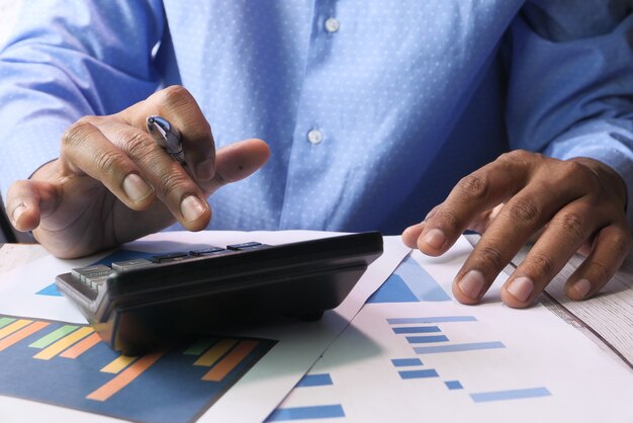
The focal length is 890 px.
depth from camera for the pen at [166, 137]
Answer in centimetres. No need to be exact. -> 55 cm.
